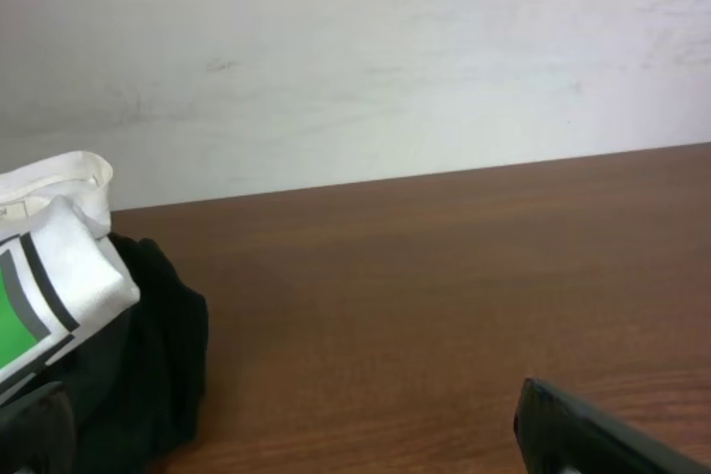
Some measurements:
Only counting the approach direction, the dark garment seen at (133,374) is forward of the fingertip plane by 13.8 cm.
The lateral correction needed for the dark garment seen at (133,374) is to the left.
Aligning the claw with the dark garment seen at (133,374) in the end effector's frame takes 9.8 cm left and 11.7 cm down.
